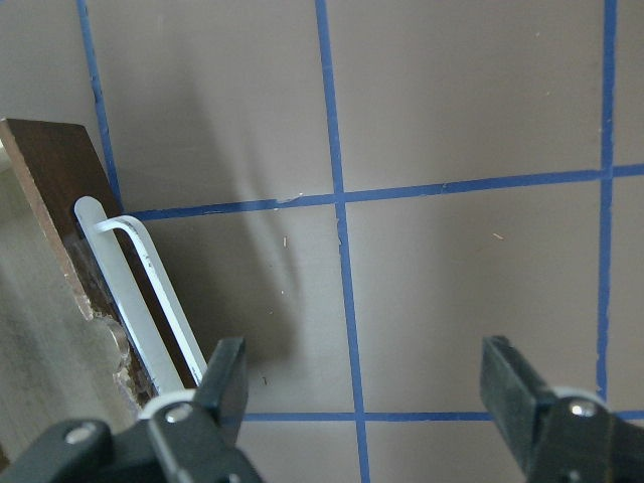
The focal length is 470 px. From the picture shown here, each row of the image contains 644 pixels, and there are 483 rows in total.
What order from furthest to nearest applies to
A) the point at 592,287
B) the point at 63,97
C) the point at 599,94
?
the point at 63,97
the point at 592,287
the point at 599,94

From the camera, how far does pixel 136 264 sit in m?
0.368

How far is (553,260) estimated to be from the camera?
1.421 feet

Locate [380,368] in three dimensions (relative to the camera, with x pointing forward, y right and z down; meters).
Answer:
(0.485, 0.052, 0.133)

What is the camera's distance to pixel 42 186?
0.994ft

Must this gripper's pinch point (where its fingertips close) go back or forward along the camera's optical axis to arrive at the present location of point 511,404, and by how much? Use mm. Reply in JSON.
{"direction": "back", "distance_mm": 33}

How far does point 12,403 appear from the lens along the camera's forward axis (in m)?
0.417

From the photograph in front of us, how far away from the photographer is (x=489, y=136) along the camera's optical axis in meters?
0.420

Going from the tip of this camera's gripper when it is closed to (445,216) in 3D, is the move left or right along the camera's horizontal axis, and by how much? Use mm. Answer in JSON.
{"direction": "right", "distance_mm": 96}

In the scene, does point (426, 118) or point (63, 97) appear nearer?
point (426, 118)

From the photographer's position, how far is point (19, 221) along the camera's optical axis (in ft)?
1.249

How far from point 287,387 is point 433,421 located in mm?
157

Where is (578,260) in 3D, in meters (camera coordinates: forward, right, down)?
(0.429, 0.226, 0.019)

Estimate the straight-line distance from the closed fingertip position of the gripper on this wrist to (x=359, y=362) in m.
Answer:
0.341

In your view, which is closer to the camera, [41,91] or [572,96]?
[572,96]

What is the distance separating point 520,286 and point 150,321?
12.86 inches

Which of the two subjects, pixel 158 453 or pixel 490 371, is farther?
pixel 490 371

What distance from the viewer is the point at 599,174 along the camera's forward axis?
0.411 metres

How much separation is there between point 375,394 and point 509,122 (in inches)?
11.73

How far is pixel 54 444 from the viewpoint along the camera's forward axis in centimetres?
9.3

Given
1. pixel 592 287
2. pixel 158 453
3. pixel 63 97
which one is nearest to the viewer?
pixel 158 453

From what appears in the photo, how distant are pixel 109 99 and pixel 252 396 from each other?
345 mm

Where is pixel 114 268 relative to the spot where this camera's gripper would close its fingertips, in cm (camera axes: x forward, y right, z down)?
(17.4, -16.4, -1.8)

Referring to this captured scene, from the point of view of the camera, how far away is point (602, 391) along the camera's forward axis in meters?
0.452

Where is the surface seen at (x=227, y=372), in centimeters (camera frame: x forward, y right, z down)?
(12.8, -2.8, 3.6)

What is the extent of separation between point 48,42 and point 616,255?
582 millimetres

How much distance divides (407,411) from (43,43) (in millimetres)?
527
